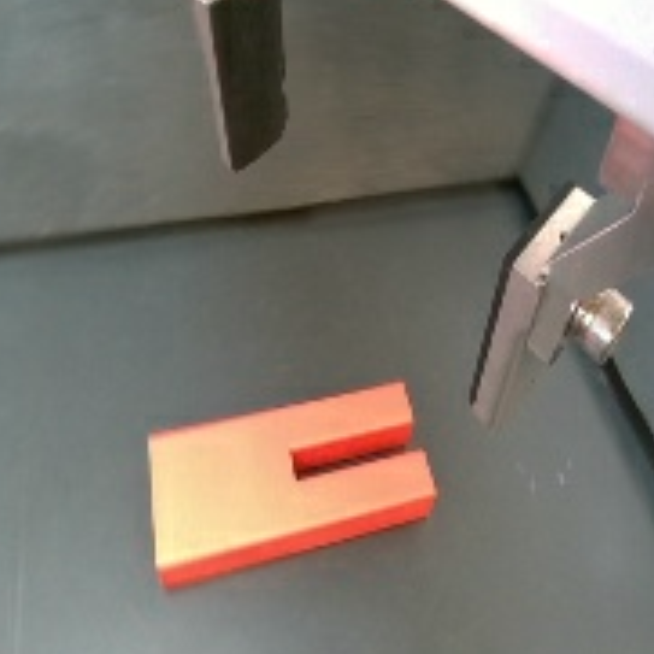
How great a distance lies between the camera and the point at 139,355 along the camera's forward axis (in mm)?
244

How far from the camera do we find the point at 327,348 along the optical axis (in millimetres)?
254

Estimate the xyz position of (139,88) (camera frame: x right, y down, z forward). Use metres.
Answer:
(-0.086, -0.082, 0.264)

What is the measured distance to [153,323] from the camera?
0.832 feet

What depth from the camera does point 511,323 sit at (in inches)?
4.79

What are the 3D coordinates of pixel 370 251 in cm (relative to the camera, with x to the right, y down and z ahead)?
(2.2, -2.9, 28.7)

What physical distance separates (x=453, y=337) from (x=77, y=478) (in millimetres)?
167

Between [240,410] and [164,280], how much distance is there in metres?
0.067

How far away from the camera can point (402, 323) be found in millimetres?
265

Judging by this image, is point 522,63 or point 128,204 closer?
point 128,204

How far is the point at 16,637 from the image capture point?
0.606 ft

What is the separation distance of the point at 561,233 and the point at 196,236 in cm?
20.1

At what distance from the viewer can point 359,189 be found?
0.293 m

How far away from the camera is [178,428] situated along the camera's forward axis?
0.228 meters

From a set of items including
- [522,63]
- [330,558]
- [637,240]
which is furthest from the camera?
[522,63]

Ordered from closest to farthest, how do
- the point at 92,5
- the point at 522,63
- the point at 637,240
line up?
the point at 637,240 → the point at 92,5 → the point at 522,63

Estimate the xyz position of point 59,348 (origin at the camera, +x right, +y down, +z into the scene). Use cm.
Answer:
(-11.5, 0.7, 24.3)

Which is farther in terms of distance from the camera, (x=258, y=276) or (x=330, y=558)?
(x=258, y=276)

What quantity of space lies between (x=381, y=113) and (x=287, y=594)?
183mm

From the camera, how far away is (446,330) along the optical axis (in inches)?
10.42

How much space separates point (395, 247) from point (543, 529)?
12.5cm

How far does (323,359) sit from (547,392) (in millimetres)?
102

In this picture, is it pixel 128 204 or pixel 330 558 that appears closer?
pixel 330 558
